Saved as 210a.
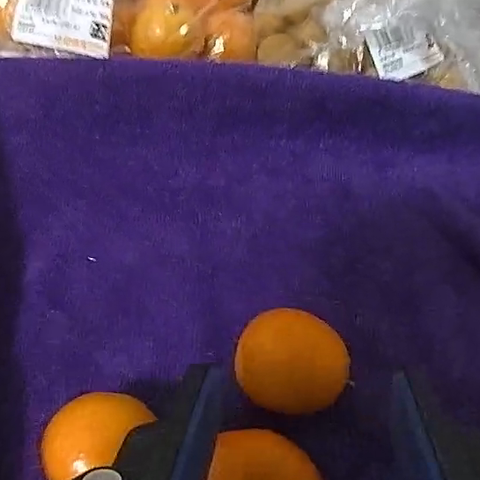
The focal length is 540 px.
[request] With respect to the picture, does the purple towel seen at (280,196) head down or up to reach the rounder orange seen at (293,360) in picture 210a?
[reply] Down
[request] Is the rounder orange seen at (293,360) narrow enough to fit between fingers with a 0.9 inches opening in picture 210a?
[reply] No
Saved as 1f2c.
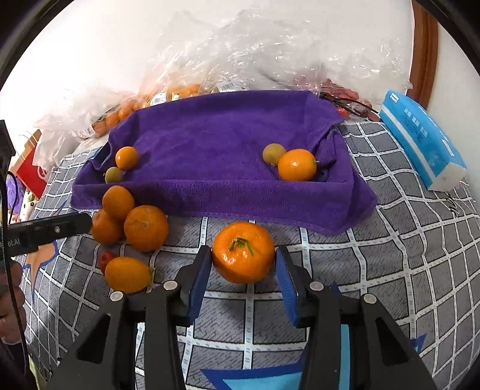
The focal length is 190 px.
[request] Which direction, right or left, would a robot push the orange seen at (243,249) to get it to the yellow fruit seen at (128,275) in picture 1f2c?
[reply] Left
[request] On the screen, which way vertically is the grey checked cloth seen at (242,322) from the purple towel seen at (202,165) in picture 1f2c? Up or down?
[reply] Down
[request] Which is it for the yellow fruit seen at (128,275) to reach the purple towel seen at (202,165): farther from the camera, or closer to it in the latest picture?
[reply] Farther
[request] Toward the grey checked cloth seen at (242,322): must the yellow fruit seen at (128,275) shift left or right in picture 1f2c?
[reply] Right
